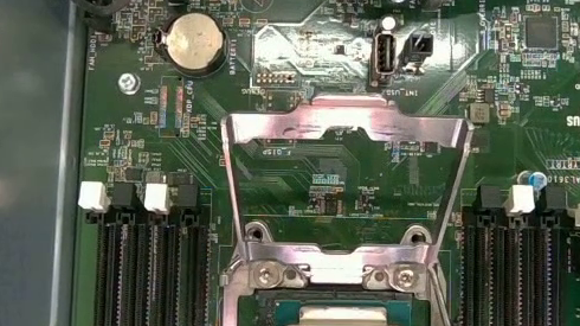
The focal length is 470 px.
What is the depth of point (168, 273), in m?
0.159
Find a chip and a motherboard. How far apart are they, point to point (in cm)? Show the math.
Chip: at (542, 30), depth ≈ 16.6 cm
Motherboard: at (568, 77), depth ≈ 16.6 cm
Difference across the image ≈ 1.9 cm
Depth difference = 16.6 - 16.6 = 0.0 cm
Distance = √(difference across the image² + depth difference²) = √(1.9² + 0.0²) = 1.9 cm
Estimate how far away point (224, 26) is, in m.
0.167
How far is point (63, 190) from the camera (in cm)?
15.6
